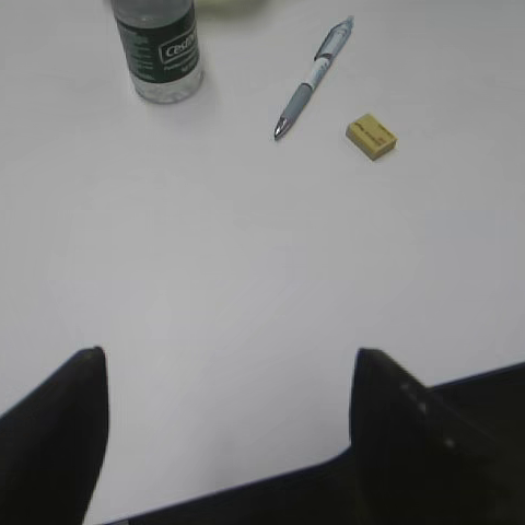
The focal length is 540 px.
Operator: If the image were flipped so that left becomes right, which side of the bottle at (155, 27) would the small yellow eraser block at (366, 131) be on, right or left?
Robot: left
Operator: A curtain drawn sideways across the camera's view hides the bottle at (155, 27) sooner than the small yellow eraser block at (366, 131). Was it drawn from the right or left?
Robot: left
